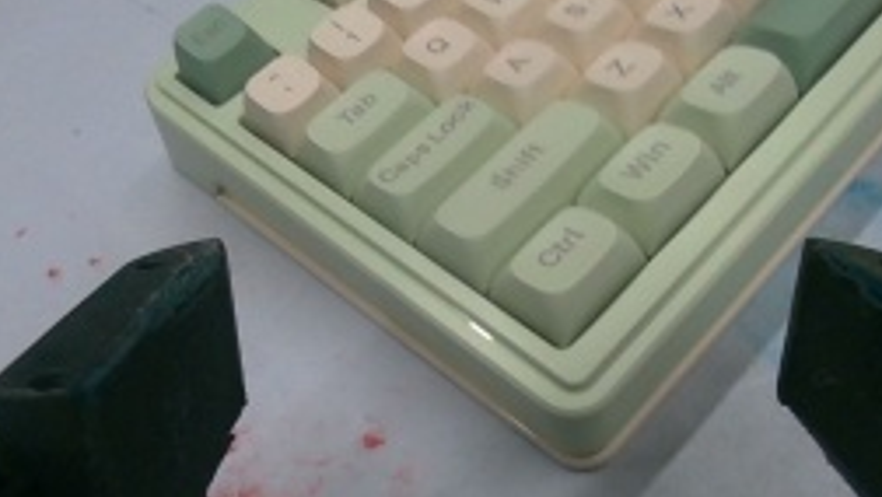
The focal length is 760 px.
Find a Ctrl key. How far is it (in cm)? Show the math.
Position in the image: (579, 260)
Edges: (523, 321), (611, 225)
Size in pixels = √((611 − 523)² + (321 − 225)²) = 130 px
True size ≈ 2.2 cm
Distance = focal length × true size ÷ size in pixels = 760 × 2.2 ÷ 130 = 12.9 cm
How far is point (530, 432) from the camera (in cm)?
13.9
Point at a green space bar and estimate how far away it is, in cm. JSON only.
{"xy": [820, 12], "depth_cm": 14.4}
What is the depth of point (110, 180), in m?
0.216
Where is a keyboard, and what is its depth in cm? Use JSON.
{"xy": [537, 117], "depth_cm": 14.6}
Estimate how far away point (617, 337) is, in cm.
12.6
